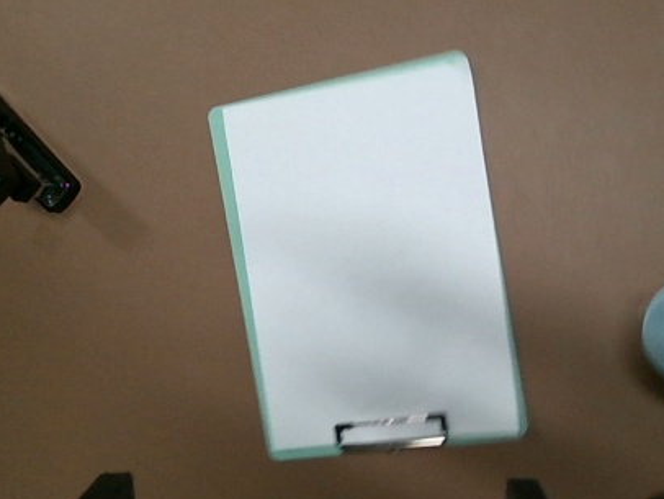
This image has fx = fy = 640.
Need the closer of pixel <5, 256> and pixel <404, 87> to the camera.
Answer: pixel <404, 87>
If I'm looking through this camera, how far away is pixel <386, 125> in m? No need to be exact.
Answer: approximately 0.51m
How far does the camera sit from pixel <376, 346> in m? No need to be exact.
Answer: approximately 0.52m
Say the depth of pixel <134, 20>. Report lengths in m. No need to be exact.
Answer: approximately 0.57m
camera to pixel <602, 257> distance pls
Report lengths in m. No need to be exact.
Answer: approximately 0.47m
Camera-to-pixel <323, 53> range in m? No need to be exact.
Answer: approximately 0.52m
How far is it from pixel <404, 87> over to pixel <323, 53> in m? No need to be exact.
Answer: approximately 0.07m
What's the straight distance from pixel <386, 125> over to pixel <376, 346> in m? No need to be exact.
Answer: approximately 0.18m
